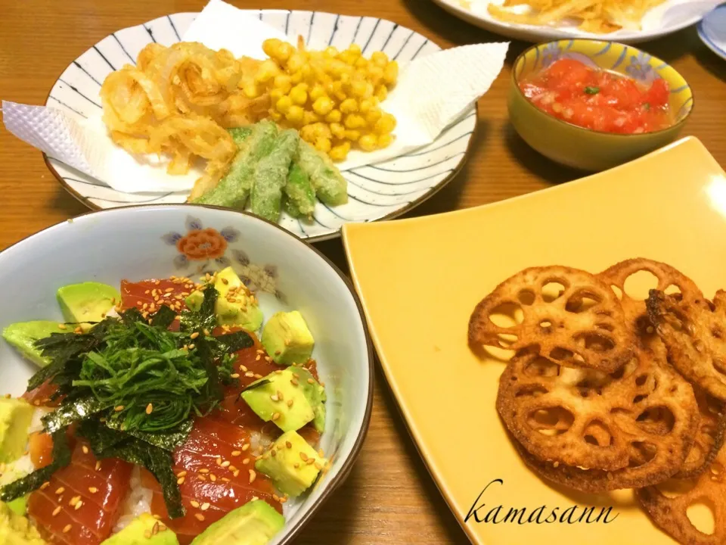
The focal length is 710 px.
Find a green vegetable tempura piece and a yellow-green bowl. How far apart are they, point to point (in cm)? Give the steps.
Green vegetable tempura piece: pixel (273, 176), depth ≈ 36.5 cm
Yellow-green bowl: pixel (588, 139), depth ≈ 39.2 cm
Offset in the image plane ≈ 17.2 cm
Depth offset = 39.2 - 36.5 = 2.7 cm
Straight-line distance = √(offset in the image plane² + depth offset²) = √(17.2² + 2.7²) = 17.4 cm
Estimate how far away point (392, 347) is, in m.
0.32
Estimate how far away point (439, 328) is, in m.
0.33
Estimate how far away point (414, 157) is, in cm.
41.4
